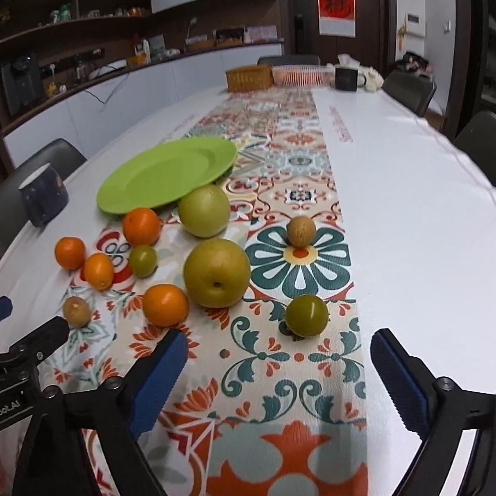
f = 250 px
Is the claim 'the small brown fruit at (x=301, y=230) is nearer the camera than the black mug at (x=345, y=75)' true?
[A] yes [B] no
A
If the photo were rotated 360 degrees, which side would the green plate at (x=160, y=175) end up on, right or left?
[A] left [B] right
A
